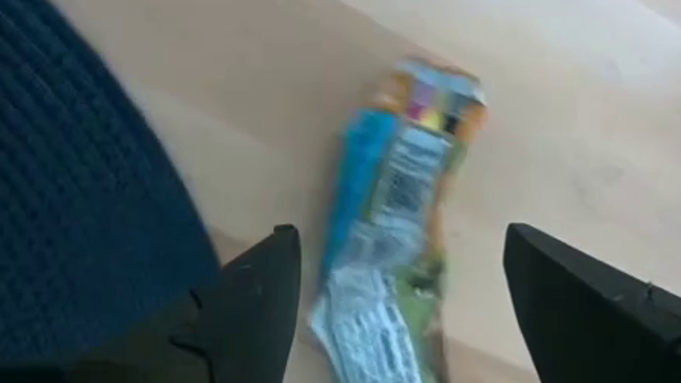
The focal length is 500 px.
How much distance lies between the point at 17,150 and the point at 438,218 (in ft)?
0.369

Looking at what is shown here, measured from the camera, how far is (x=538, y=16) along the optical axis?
14.1 centimetres

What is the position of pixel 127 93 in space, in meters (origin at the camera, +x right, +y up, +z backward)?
(-0.057, 0.027, -0.137)

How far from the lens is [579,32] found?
143 millimetres

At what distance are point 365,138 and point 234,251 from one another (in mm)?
53

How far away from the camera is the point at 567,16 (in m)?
0.142

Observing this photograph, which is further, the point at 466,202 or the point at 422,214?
the point at 466,202

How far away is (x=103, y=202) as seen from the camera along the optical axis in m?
0.140

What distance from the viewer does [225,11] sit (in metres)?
0.135

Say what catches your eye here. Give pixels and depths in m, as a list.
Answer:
- light blue granola bar [387,254]: 0.129 m

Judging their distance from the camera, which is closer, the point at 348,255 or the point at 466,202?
the point at 348,255

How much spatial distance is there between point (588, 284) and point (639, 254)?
0.104 meters

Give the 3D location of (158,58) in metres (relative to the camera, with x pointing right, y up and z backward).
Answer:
(-0.049, 0.036, -0.136)

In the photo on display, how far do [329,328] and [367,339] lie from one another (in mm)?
11

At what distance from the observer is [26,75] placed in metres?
0.131

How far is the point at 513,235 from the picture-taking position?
10.1 centimetres

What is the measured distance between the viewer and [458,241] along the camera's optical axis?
0.153 metres
